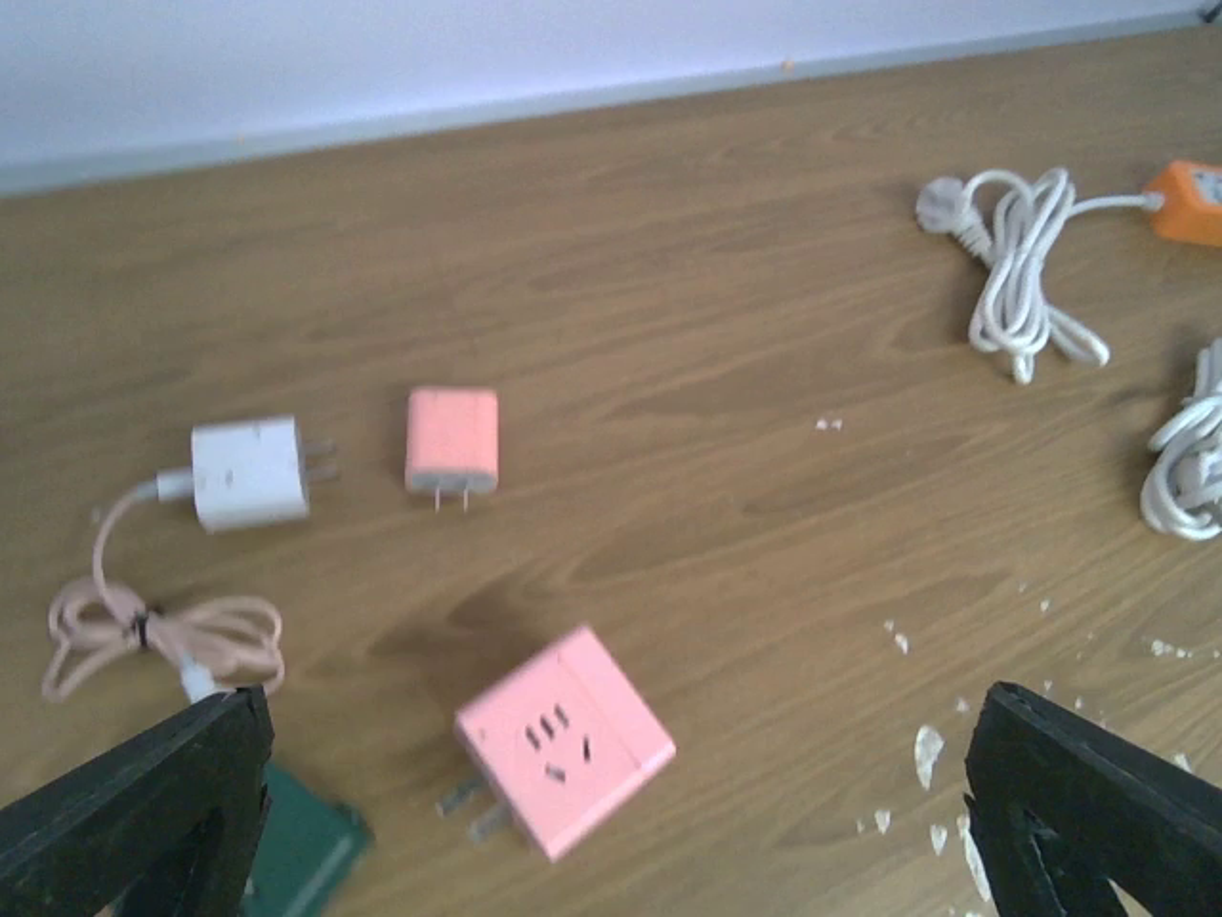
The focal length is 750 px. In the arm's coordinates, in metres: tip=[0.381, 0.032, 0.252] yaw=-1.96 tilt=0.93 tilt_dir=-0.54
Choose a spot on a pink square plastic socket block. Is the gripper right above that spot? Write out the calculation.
Pink square plastic socket block: at (562, 736)
Going straight down, the gripper lands at: (510, 806)
Gap right in the picture ≈ 0.017 m
Gap up in the picture ≈ 0.023 m
Picture right, in the arm's axes = (cos(yaw), sin(yaw)) = (cos(-1.96), sin(-1.96)) = (-0.379, -0.925)
Picture up, in the arm's axes = (-sin(yaw), cos(yaw)) = (0.925, -0.379)
Move = gap right * picture right + gap up * picture up = 0.017 * (-0.379, -0.925) + 0.023 * (0.925, -0.379) = (0.015, -0.024) m
New position = tip + move = (0.381, 0.032) + (0.015, -0.024) = (0.396, 0.008) m
Distance to move = sqrt(0.015^2 + (-0.024)^2) = 0.028 m
Lined up (within 0.02 m)? 0.028 >= 0.02, so no
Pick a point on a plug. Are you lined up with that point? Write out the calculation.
Plug: at (252, 476)
Going straight down, the gripper lands at: (510, 806)
Gap right in the picture ≈ -0.113 m
Gap up in the picture ≈ 0.129 m
Picture right, in the arm's axes = (cos(yaw), sin(yaw)) = (cos(-1.96), sin(-1.96)) = (-0.379, -0.925)
Picture up, in the arm's axes = (-sin(yaw), cos(yaw)) = (0.925, -0.379)
Move = gap right * picture right + gap up * picture up = -0.113 * (-0.379, -0.925) + 0.129 * (0.925, -0.379) = (0.162, 0.056) m
New position = tip + move = (0.381, 0.032) + (0.162, 0.056) = (0.543, 0.088) m
Distance to move = sqrt(0.162^2 + 0.056^2) = 0.171 m
Lined up (within 0.02 m)? 0.171 >= 0.02, so no
